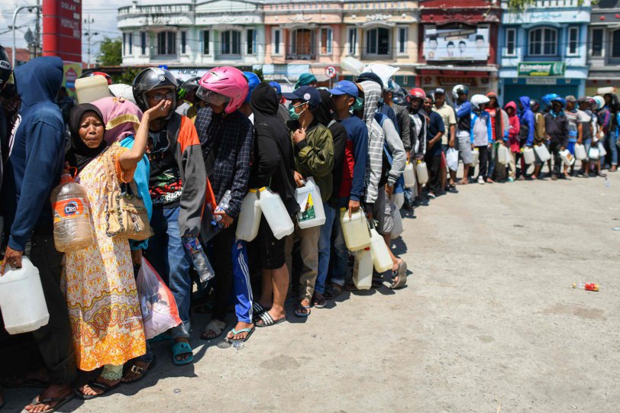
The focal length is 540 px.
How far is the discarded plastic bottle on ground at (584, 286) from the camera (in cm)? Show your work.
Edge pixels: (572, 285), (599, 287)
Actual span: about 27.3 cm
Apparent span = sqrt((599 - 572)^2 + (287 - 285)^2) = 27 px
Depth = focal length * actual span / apparent span = 540 * 27.3 / 27 = 546.0 cm
